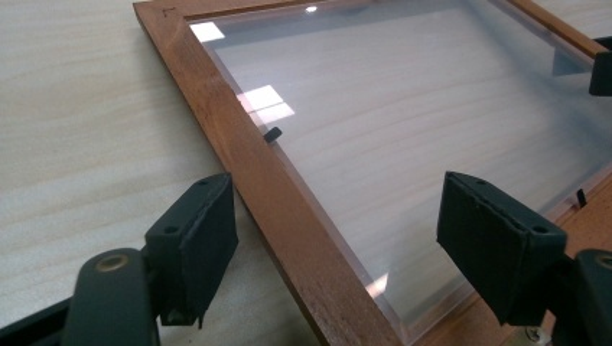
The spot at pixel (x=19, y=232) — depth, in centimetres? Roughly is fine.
10

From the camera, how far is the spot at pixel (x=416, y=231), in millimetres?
149

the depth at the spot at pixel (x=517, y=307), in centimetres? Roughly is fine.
7

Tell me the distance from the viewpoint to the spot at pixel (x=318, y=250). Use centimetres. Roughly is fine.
9

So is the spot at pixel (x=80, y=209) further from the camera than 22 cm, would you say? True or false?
False

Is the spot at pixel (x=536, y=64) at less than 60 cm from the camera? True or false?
True

